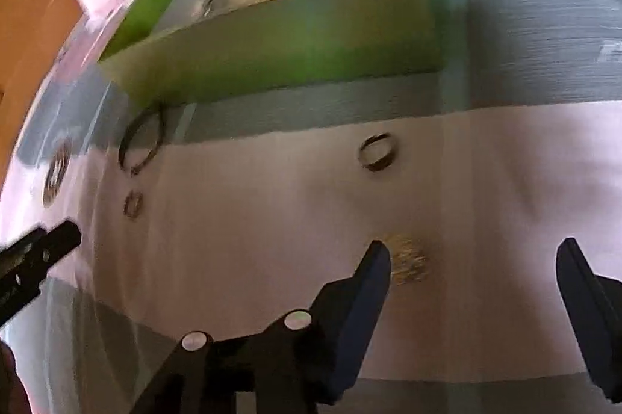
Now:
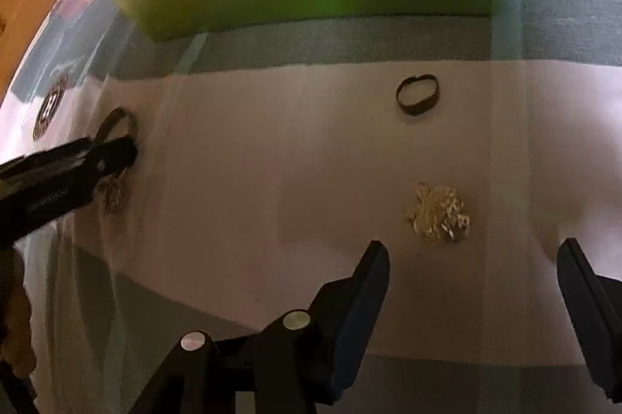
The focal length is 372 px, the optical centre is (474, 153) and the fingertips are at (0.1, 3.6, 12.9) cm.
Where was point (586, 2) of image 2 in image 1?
[528, 42]
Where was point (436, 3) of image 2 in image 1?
[389, 65]
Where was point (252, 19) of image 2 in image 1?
[232, 90]
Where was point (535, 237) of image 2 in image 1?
[488, 271]
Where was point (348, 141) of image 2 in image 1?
[322, 198]
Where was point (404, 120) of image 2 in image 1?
[368, 176]
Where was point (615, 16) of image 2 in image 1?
[556, 52]
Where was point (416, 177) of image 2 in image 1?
[380, 225]
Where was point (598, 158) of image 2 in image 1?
[543, 192]
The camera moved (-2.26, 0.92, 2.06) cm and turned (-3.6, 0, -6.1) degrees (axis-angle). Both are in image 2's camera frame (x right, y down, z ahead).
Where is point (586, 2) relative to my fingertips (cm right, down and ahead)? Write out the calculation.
Match in image 1: (528, 42)
Lens distortion: too large to triangulate
Estimated depth: about 19.0 cm
Right of the camera: about 6.3 cm
Down from the camera: about -8.5 cm
From the fingertips = (right, down, depth) - fingertips = (6.3, -8.5, 19.0) - (0.1, 3.6, 12.9) = (6.2, -12.1, 6.1) cm
Would closing now pinch that exact spot? no
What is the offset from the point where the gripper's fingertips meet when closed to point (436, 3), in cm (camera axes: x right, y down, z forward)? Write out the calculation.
Match in image 1: (389, 65)
Lens distortion: small
Corrected for the turn = (389, 65) rotated by (3.6, 0, 6.1) degrees = (399, 31)
Shift in x = 399 - 436 = -37 px
Pixels from centre = 399 - 474 = -75 px
Depth = (focal length * move right - pixels from centre * move ahead) / shift = (372 * (-2.26) - (-75) * 2.06) / (-37) = (-840.72 - (-154.5)) / (-37) = -686.22 / (-37) = 18.5 cm
Right of the camera: about -2.0 cm
Down from the camera: about -8.0 cm
From the fingertips = (right, down, depth) - fingertips = (-2.0, -8.0, 18.5) - (0.1, 3.6, 12.9) = (-2.1, -11.6, 5.6) cm
Would closing now pinch that exact spot? no
